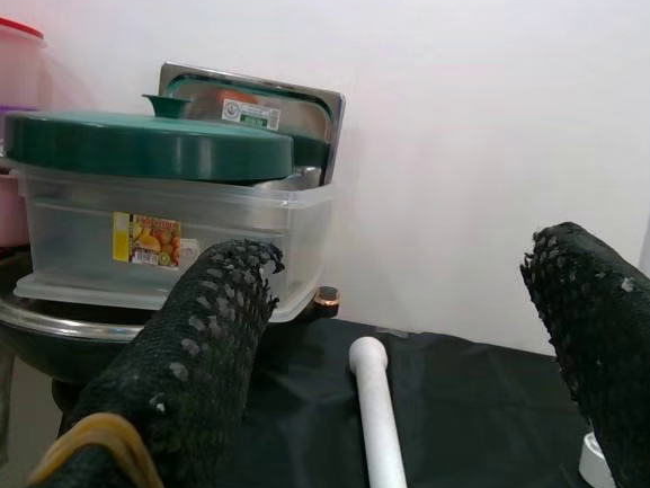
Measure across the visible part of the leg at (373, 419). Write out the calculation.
True size: about 3.4 cm
Edges: (362, 421), (394, 416)
Apparent size = sqrt((394 - 362)^2 + (421 - 416)^2) = 32 px
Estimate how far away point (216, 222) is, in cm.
49.4
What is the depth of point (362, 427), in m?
0.48
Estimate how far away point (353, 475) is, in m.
0.41
